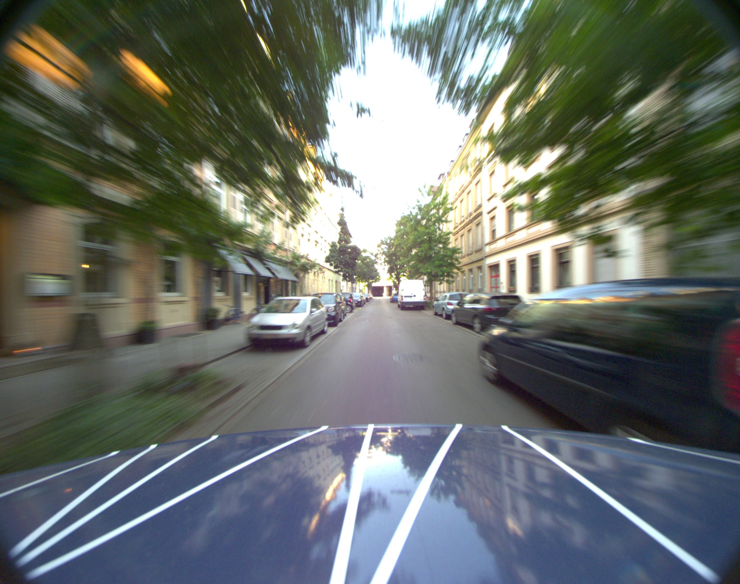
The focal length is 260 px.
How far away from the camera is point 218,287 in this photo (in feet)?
38.2

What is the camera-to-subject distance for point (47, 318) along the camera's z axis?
5.31m

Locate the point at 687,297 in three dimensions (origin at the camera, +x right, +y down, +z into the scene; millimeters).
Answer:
(8796, 79, 7238)

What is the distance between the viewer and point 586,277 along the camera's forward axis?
1033 cm

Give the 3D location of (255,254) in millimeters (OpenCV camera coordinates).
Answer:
(-6082, -2123, 13623)

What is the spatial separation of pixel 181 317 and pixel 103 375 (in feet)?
13.9

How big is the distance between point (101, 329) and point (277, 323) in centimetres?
356

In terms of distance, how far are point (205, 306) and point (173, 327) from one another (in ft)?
5.31

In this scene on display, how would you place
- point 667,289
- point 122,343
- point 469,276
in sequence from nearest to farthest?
point 122,343
point 667,289
point 469,276

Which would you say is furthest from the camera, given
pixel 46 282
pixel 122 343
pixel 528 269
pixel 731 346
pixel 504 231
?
pixel 504 231

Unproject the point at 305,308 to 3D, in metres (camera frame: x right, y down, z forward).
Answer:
(-2.23, 0.45, 8.74)

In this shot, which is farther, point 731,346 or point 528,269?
point 528,269

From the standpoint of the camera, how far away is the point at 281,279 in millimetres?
15170

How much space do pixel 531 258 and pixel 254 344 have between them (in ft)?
47.4

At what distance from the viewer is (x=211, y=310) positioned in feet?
33.0

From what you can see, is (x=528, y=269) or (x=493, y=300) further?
(x=528, y=269)

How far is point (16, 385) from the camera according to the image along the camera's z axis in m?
4.29

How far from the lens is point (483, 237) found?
2060 cm

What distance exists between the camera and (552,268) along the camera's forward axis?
40.6 feet

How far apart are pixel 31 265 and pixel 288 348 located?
5.15 m

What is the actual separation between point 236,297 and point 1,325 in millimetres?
7452

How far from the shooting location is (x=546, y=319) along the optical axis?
10.0 feet
